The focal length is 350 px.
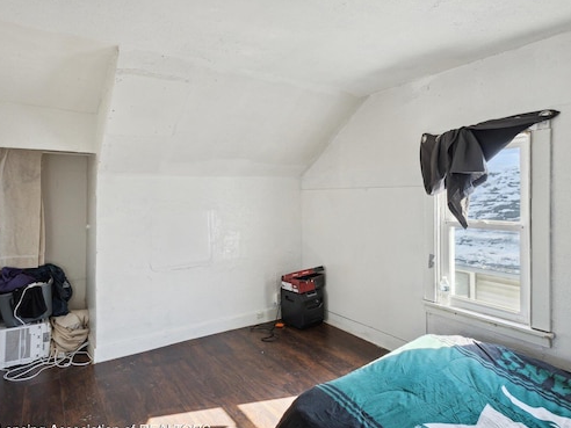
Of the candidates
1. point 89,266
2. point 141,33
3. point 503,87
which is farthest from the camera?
point 89,266

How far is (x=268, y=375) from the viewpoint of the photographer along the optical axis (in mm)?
2734

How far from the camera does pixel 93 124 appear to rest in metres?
3.05

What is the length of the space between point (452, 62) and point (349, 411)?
2.33 metres

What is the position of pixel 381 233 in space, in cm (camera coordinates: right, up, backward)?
(86, -18, -318)

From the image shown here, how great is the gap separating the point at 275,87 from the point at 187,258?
1.78 meters

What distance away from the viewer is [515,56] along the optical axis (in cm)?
226

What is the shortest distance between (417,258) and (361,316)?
0.87 metres

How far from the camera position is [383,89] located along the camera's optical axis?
309cm

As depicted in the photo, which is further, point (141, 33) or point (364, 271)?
point (364, 271)

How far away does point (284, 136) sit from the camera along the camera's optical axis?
3.41 metres

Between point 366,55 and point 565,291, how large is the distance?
1894 millimetres

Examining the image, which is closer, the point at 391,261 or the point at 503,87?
the point at 503,87

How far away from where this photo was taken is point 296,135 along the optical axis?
11.3 feet

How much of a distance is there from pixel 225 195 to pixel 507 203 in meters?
2.45

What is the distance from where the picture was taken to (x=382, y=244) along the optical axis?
3173mm

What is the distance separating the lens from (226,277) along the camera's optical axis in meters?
3.64

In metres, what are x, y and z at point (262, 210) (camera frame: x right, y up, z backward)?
(-0.25, 0.04, -3.87)

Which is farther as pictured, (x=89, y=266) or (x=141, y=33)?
(x=89, y=266)

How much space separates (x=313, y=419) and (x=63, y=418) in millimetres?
1668

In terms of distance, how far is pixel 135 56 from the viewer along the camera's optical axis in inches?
87.0

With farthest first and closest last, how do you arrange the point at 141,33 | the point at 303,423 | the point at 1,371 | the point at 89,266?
the point at 89,266 > the point at 1,371 > the point at 141,33 > the point at 303,423

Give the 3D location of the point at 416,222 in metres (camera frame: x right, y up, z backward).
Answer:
(1.06, -0.06, -2.89)
